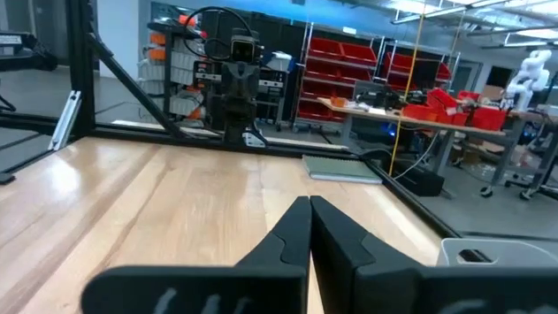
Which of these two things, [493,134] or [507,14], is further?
[507,14]

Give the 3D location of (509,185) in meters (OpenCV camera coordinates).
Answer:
(2.785, 0.341, 3.410)

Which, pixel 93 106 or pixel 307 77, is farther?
pixel 307 77

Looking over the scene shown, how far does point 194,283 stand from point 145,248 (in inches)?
14.15

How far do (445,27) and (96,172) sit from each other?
562.2cm

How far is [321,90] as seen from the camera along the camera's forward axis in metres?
4.28

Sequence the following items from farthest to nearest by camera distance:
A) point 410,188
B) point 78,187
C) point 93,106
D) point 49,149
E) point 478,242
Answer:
1. point 410,188
2. point 93,106
3. point 49,149
4. point 78,187
5. point 478,242

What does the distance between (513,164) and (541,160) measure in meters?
0.29

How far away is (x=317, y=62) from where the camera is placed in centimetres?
415.1

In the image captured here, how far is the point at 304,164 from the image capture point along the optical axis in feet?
2.31

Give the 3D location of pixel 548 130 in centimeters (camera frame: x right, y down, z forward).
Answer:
(307.1, -30.2, 322.2)

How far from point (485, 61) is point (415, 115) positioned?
127.85 inches

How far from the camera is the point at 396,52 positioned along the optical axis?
439.7 centimetres

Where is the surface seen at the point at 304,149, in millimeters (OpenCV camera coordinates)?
(71, -20, 801)

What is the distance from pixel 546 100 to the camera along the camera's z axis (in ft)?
9.22

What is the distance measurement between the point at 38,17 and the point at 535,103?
6331 mm

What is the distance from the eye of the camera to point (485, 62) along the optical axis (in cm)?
470.9

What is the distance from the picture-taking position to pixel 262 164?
2.210 feet

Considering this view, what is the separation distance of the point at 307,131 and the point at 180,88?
239.1cm

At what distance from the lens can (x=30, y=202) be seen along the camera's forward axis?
39.9 centimetres

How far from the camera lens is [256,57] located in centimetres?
57.8

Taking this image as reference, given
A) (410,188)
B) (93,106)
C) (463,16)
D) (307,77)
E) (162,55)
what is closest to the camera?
(93,106)

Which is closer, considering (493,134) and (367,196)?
(367,196)
